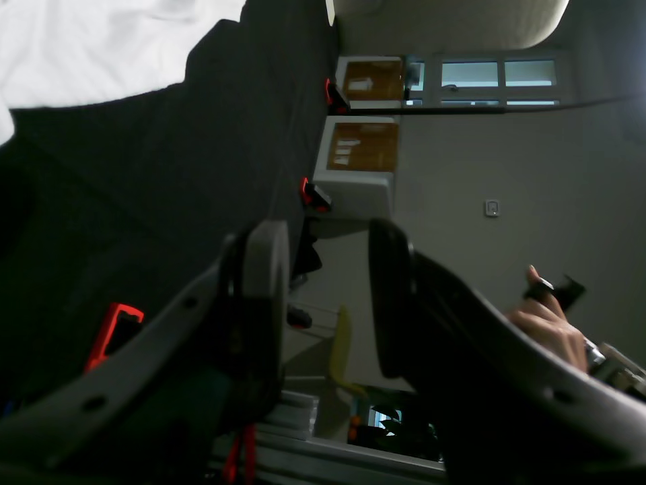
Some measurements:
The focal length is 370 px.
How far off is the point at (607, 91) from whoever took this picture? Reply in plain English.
The depth of the point at (607, 91) is 261.0 centimetres.
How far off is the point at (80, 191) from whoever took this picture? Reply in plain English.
The depth of the point at (80, 191) is 22.2 centimetres.
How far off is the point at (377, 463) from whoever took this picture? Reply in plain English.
The depth of the point at (377, 463) is 51.3 centimetres.
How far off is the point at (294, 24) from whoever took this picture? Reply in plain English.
The depth of the point at (294, 24) is 57.5 centimetres.
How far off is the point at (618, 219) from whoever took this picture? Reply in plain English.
The depth of the point at (618, 219) is 222.9 centimetres.
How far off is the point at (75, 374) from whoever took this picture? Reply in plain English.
The depth of the point at (75, 374) is 23.1 centimetres.
